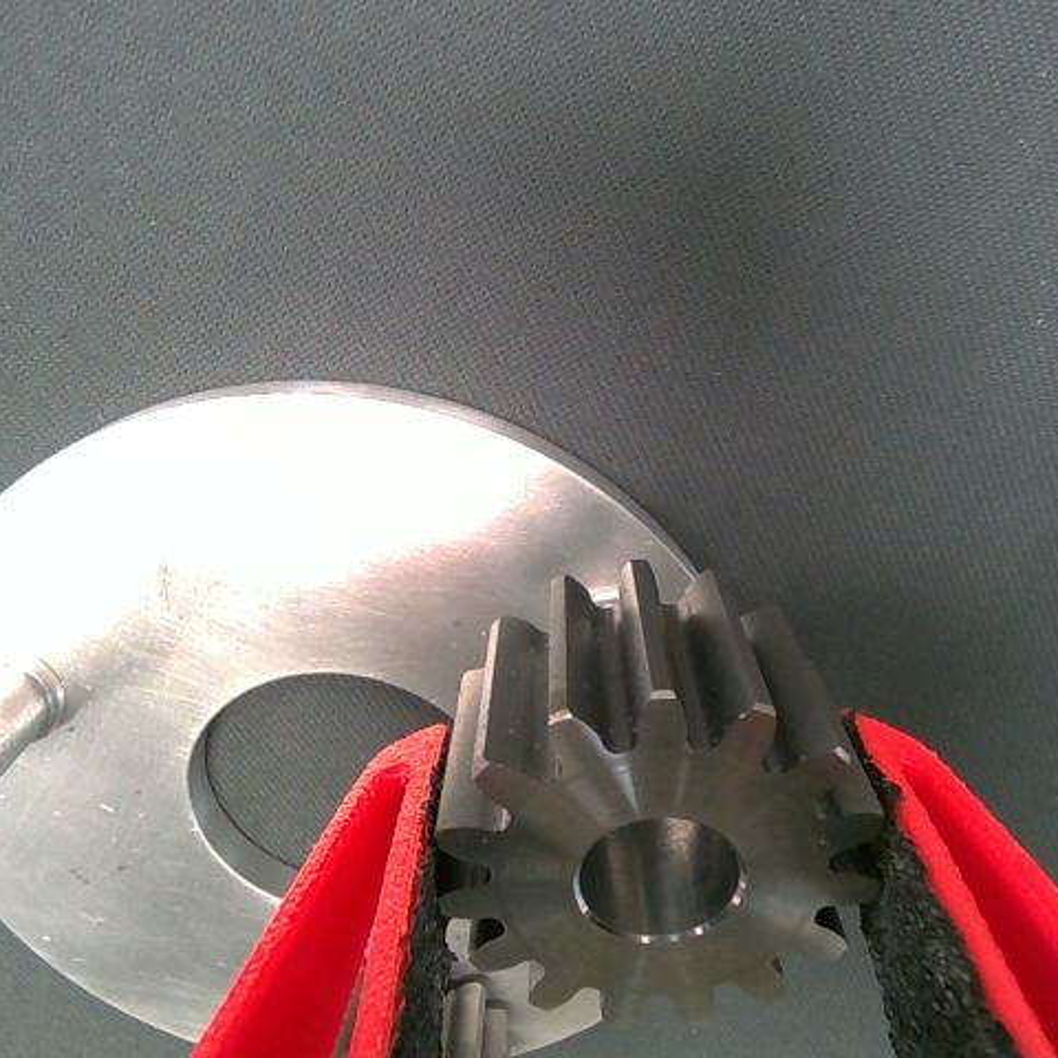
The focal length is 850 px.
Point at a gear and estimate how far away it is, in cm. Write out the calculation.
Location: (657, 787)
Opposite edges: (444, 792), (871, 792)
Size in the image = 871 - 444 = 427 px
Physical size ≈ 3.9 cm
Depth = focal length × physical size / size in the image = 850 × 3.9 / 427 = 7.8 cm
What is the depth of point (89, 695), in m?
0.129
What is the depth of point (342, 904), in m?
0.072
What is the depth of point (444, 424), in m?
0.114
